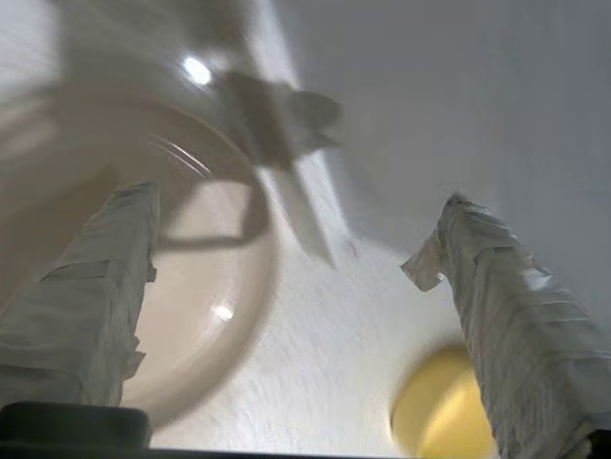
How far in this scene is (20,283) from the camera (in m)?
0.225

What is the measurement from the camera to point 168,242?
0.269 metres

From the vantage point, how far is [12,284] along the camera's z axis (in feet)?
0.732

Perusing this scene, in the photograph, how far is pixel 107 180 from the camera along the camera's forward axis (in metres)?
0.238

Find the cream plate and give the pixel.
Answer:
(202, 303)
